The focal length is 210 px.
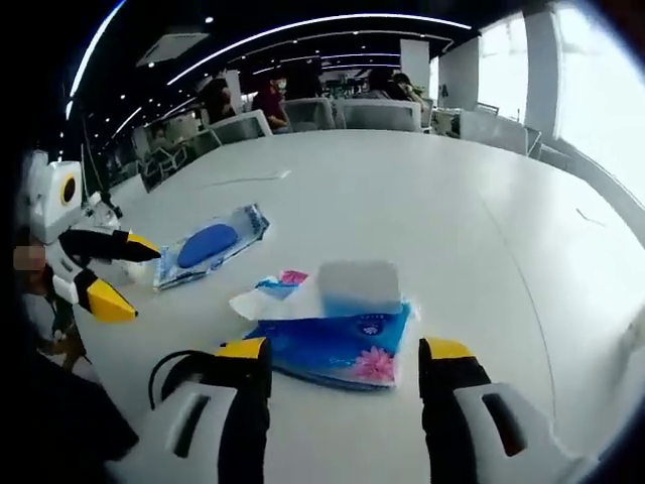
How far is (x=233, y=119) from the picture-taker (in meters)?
1.008

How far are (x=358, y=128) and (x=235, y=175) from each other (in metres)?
0.766

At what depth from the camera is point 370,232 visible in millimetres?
320

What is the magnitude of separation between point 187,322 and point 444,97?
18.136 feet

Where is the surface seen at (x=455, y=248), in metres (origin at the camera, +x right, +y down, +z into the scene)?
(0.172, 0.003, 0.283)

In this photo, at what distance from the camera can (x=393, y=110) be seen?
2.914ft

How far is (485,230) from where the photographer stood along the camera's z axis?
31.4 centimetres

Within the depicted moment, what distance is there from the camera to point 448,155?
0.650 metres

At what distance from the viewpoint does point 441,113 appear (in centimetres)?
234.8

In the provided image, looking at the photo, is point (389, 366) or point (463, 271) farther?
point (463, 271)

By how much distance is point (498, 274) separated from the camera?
23.8cm

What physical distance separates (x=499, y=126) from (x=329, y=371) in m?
1.393

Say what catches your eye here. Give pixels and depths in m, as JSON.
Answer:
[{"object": "tissue pack", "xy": [338, 331], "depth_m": 0.171}, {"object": "wipes pack", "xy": [210, 243], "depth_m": 0.305}]

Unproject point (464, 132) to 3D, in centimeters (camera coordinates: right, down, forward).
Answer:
(69.3, -62.7, 90.9)

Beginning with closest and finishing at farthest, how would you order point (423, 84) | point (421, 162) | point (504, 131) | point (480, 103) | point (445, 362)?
point (445, 362), point (421, 162), point (504, 131), point (480, 103), point (423, 84)

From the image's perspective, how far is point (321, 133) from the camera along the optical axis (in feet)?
3.217

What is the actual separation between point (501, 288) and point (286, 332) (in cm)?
26.6

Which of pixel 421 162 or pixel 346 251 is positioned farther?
pixel 421 162
